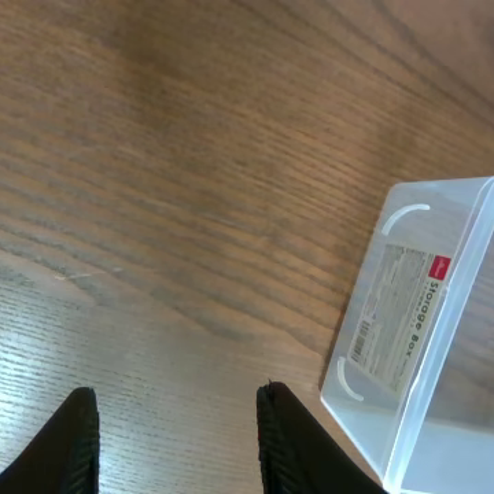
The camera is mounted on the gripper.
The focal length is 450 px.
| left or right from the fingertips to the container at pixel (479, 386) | Right |
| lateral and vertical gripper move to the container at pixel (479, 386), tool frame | Right 21.9 centimetres / down 17.7 centimetres |
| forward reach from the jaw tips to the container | 19.3 centimetres |
